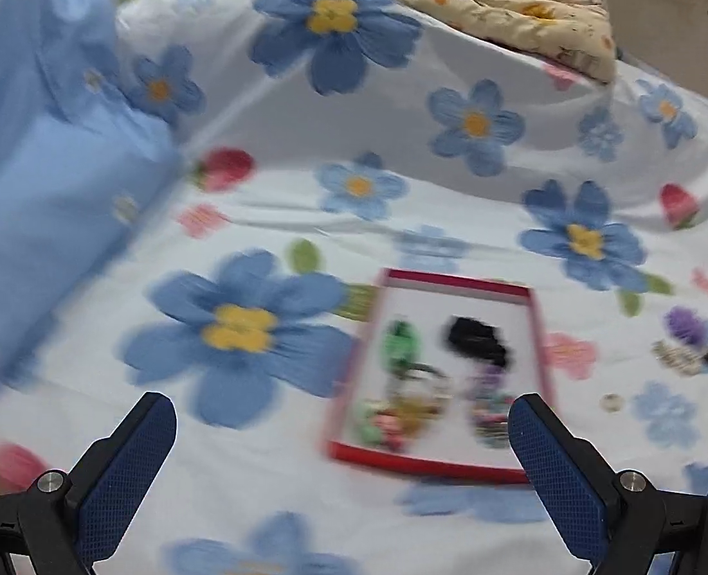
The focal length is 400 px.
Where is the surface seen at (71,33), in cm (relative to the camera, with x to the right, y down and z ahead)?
(-50.8, -46.1, 46.8)

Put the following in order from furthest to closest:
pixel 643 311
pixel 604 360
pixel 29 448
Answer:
pixel 643 311, pixel 604 360, pixel 29 448

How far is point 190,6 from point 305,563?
2.625 ft

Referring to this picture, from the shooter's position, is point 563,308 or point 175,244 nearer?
point 563,308

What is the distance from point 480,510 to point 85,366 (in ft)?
1.40

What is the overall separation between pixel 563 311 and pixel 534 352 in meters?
0.10

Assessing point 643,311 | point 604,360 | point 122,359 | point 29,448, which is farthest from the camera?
point 643,311

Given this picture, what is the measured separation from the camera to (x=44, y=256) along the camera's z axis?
39.4cm

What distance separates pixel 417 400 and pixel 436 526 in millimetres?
144

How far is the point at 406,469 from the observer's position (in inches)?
12.51

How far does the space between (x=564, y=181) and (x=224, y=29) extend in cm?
66.0

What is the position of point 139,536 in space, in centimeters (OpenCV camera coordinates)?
(-16.6, 19.6, 23.2)

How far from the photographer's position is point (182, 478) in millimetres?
285

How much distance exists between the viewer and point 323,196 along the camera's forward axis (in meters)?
0.63

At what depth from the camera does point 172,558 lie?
222 mm

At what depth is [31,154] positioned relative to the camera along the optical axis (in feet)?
1.43

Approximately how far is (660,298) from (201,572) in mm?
735

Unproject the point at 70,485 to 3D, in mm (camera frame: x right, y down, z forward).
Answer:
(-60, 42, 60)

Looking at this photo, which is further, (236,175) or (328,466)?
(236,175)

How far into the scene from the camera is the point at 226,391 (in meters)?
0.38

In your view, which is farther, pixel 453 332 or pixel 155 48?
pixel 155 48

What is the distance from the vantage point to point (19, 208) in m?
0.37

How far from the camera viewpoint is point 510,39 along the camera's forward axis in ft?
1.85
